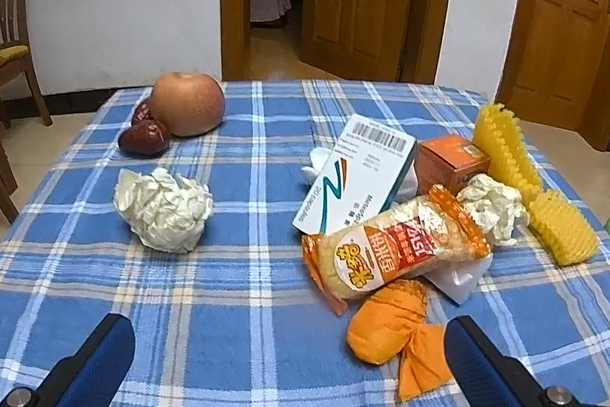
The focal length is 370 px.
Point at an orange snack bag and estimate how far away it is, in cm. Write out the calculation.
Pixel: (418, 235)
Endpoints: (380, 213), (405, 276)
Size in the image = √((405 - 380)² + (276 - 213)²) = 68 px
Physical size ≈ 3.9 cm
Distance = focal length · physical size / size in the image = 370 · 3.9 / 68 = 21.2 cm
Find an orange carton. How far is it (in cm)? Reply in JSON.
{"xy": [448, 159], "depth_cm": 25.0}
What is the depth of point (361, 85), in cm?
48.9
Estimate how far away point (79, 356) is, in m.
0.078
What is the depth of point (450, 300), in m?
0.217
